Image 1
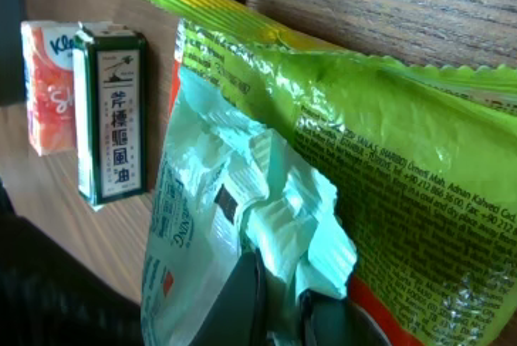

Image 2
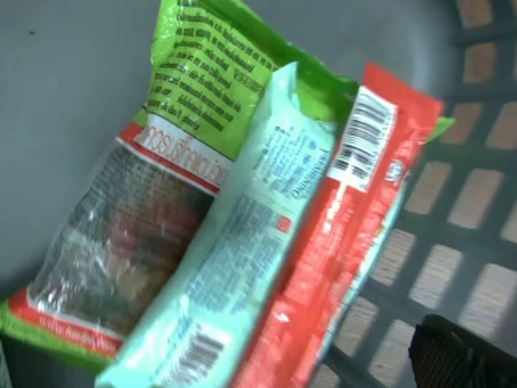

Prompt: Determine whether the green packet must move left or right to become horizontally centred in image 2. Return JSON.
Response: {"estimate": "right"}

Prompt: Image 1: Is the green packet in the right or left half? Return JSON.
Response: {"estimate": "right"}

